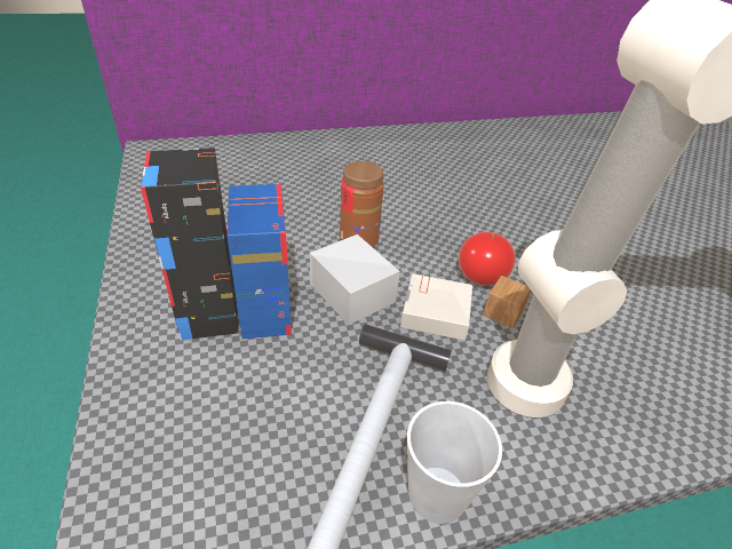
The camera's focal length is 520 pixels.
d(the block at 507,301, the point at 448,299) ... 7 centimeters.
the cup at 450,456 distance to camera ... 51 centimeters.
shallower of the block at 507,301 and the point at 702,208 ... The block at 507,301.
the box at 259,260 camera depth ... 57 centimeters.
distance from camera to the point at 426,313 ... 66 centimeters.
